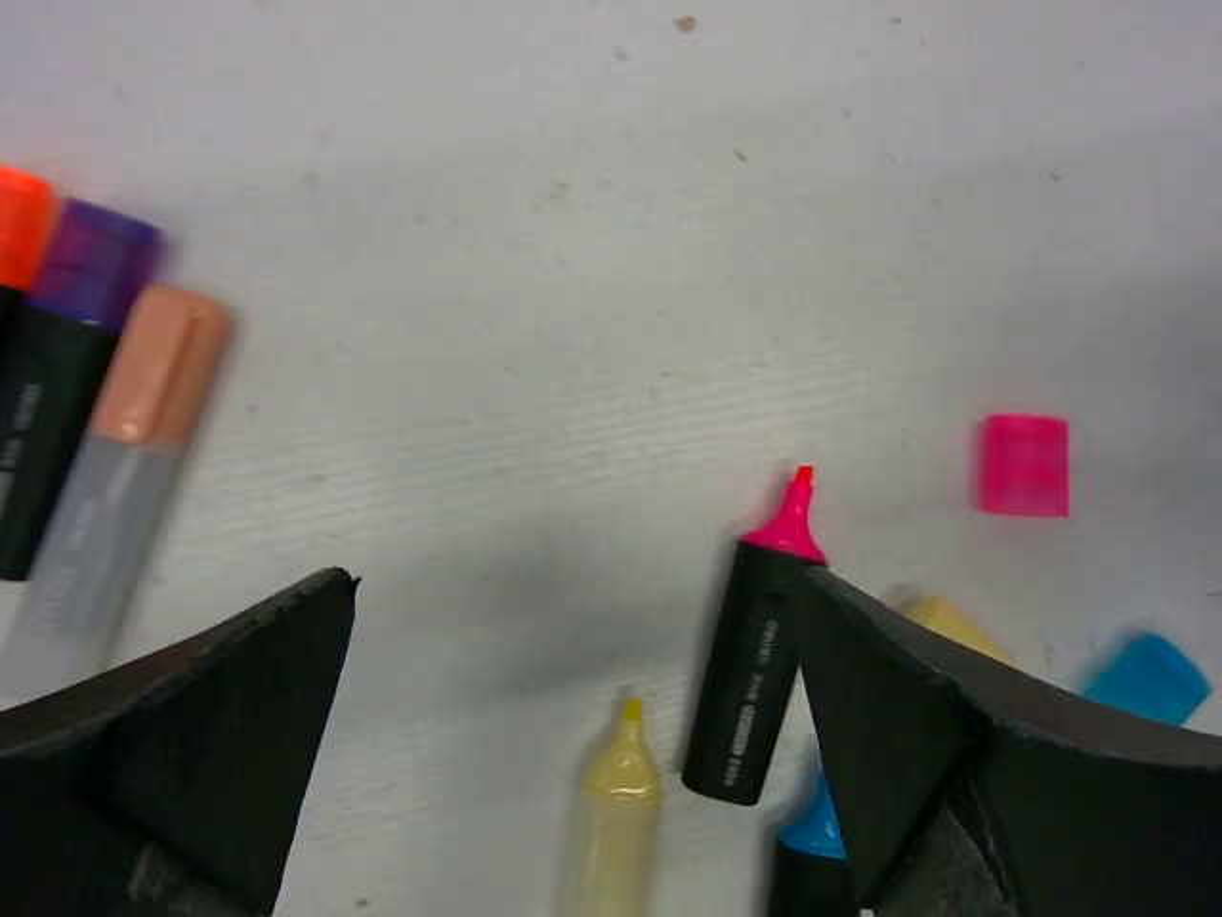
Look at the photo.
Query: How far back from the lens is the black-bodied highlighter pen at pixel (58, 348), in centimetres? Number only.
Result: 19.9
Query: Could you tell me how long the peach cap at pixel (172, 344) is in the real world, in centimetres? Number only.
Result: 4.4
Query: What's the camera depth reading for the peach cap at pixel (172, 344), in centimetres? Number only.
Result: 20.0
